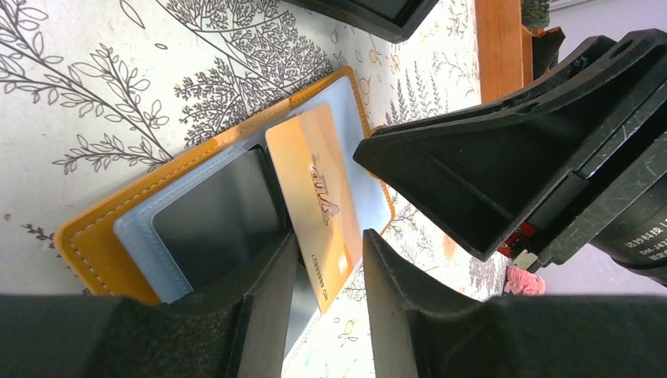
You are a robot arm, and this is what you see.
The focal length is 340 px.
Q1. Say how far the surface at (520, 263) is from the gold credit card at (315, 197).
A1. 9.4 cm

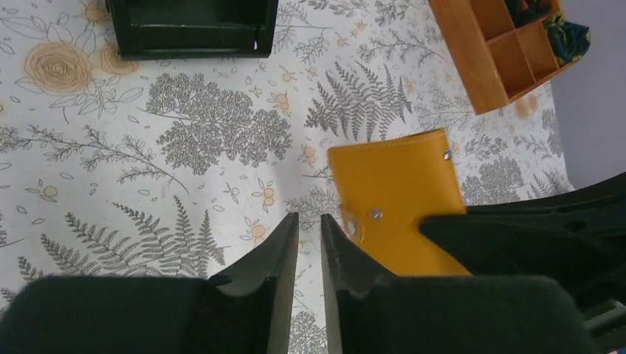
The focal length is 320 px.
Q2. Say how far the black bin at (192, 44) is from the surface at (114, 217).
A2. 14.7 cm

